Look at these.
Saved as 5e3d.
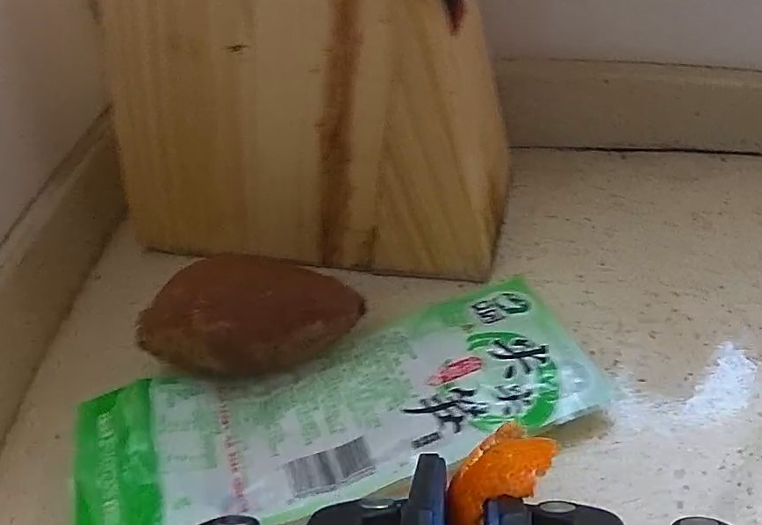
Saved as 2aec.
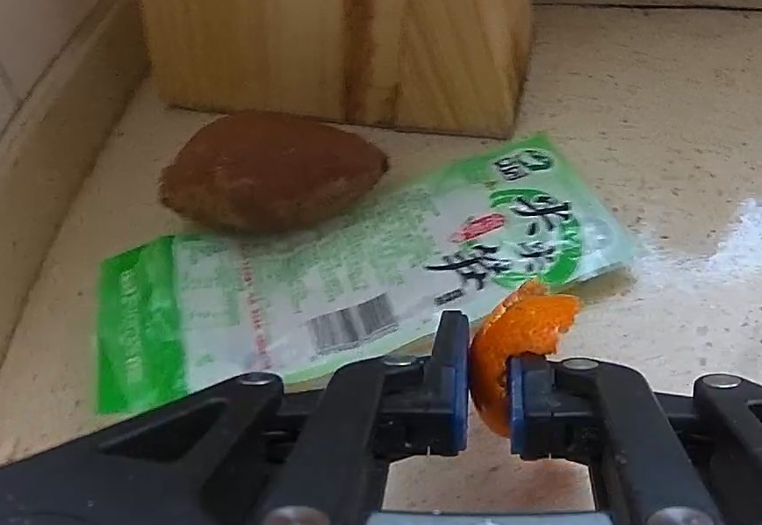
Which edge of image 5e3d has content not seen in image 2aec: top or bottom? top
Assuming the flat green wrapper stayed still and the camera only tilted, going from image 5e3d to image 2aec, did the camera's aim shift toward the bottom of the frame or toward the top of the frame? toward the bottom of the frame
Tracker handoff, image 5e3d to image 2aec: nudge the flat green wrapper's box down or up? up
